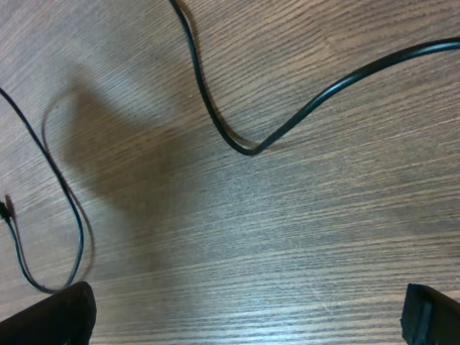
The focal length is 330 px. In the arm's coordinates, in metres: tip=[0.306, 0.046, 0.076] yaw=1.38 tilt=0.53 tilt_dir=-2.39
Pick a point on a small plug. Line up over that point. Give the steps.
Small plug: at (2, 211)
Where the gripper would land: (325, 227)
Error right in the picture ≈ -0.312 m
Error up in the picture ≈ -0.024 m, ignoring height (the point only appears above the landing spot because of the viewpoint)
Picture right, in the arm's axes = (cos(yaw), sin(yaw)) = (cos(1.38), sin(1.38)) = (0.190, 0.982)
Picture up, in the arm's axes = (-sin(yaw), cos(yaw)) = (-0.982, 0.190)
Move = error right * picture right + error up * picture up = -0.312 * (0.190, 0.982) + (-0.024) * (-0.982, 0.190) = (-0.036, -0.311) m
New position = tip + move = (0.306, 0.046) + (-0.036, -0.311) = (0.270, -0.265) m
Length of the move = sqrt((-0.036)^2 + (-0.311)^2) = 0.313 m
Already lined up (within 0.02 m)? 0.313 >= 0.02, so no
